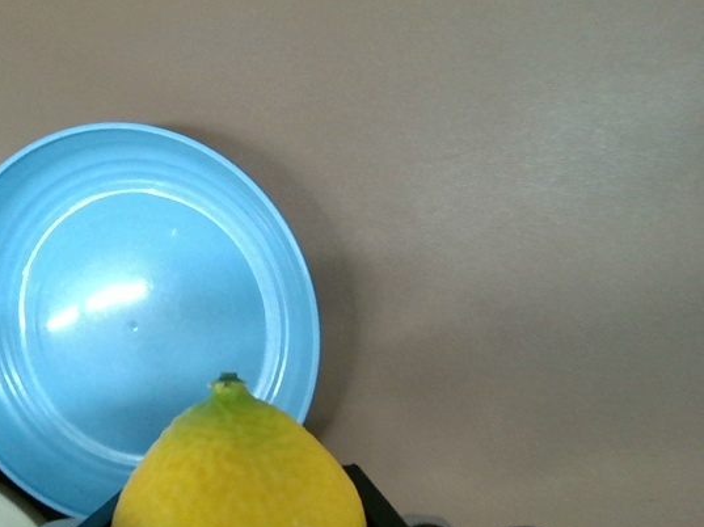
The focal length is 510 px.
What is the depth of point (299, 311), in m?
0.235
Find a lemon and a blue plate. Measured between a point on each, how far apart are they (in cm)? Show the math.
Lemon: pixel (239, 513), depth: about 9.4 cm
Blue plate: pixel (119, 270), depth: about 26.0 cm
Difference across the image: about 9.3 cm
Depth difference = 26.0 - 9.4 = 16.6 cm
Distance = sqrt(difference across the image^2 + depth difference^2) = sqrt(9.3^2 + 16.6^2) = 19.0 cm
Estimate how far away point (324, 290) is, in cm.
25.2
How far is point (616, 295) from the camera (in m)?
0.228
